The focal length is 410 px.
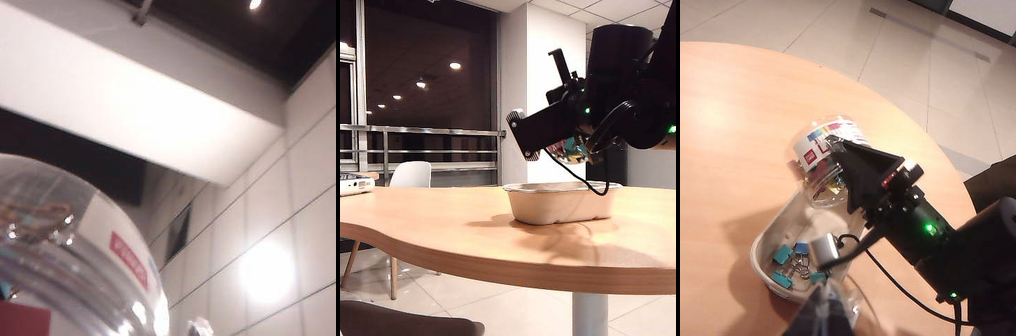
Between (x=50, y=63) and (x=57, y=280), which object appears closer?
(x=57, y=280)

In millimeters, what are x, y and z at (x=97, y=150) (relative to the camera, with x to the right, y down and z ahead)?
(-966, -236, 5823)

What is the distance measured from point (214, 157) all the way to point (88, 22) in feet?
4.671

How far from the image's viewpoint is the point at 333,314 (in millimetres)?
2106

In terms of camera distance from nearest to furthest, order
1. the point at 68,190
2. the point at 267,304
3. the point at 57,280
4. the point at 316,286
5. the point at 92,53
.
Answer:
the point at 57,280 < the point at 68,190 < the point at 316,286 < the point at 267,304 < the point at 92,53

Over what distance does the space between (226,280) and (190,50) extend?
184.3 cm

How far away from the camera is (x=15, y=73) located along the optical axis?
309.8 centimetres

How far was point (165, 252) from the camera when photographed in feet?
15.408

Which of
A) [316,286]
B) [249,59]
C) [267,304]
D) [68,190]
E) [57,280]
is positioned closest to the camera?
[57,280]

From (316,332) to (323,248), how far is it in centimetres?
46.2

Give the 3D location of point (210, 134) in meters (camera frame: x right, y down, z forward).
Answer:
(0.343, -0.278, 3.305)

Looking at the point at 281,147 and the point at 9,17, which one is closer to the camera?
the point at 9,17

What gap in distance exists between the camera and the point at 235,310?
298.6 centimetres

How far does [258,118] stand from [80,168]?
3.075 meters

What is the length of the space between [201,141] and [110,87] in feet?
2.793

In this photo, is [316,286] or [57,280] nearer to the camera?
[57,280]

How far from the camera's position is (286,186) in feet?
9.505

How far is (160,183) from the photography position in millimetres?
5757

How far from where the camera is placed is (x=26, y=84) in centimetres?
315.7

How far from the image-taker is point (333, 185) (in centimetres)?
244.1

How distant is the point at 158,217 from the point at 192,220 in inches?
42.67

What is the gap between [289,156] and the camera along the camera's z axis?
118.27 inches

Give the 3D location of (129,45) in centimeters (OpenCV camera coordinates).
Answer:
(-27.1, -87.2, 298.4)
